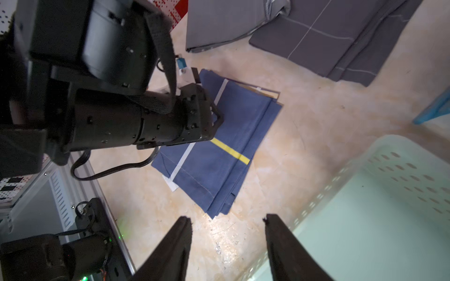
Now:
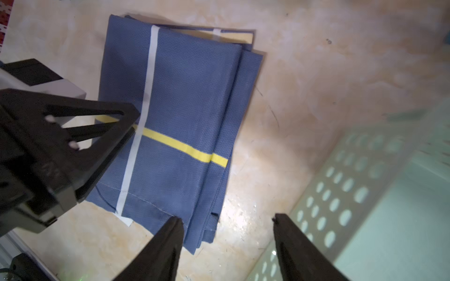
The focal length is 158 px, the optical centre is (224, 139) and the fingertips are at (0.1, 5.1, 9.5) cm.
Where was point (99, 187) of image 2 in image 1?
[164, 159]
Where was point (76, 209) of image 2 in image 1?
[147, 173]
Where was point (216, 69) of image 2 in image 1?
[254, 107]
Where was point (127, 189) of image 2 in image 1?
[181, 165]
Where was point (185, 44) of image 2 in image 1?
[239, 91]
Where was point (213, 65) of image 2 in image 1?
[253, 105]
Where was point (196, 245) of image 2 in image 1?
[215, 213]
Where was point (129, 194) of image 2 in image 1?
[181, 168]
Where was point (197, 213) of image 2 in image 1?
[222, 190]
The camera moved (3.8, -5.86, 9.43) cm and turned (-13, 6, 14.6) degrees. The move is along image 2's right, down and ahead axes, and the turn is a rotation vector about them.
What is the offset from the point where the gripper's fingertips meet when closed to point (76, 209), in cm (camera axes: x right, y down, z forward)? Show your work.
Match in image 1: (147, 173)
Lens distortion: small
Corrected for the turn = (147, 173) rotated by (13, -6, -14.6) degrees = (136, 158)
Parallax in x = 136 - 76 = 60 px
Pixels from centre = 136 - 224 = -88 px
Depth = (focal length * move right - pixels from centre * move ahead) / parallax = (158 * 3.8 - (-88) * 9.43) / 60 = (600.4 - (-829.84)) / 60 = 1430.24 / 60 = 23.8 cm
Right of the camera: about -22.4 cm
Down from the camera: about 9.9 cm
From the fingertips = (right, down, depth) - fingertips = (-22.4, 9.9, 23.8) - (0.1, 5.1, 9.5) = (-22.5, 4.8, 14.3) cm
Between the fingers? no
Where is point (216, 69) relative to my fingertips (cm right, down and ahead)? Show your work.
Match in image 1: (254, 107)
Lens distortion: small
Corrected for the turn = (254, 107) rotated by (13, -6, -14.6) degrees = (225, 63)
Parallax in x = 225 - 216 = 9 px, too small to triangulate
Depth: about 15.6 cm
Right of the camera: about -0.8 cm
Down from the camera: about -6.5 cm
From the fingertips = (right, down, depth) - fingertips = (-0.8, -6.5, 15.6) - (0.1, 5.1, 9.5) = (-0.9, -11.6, 6.1) cm
Between the fingers? no
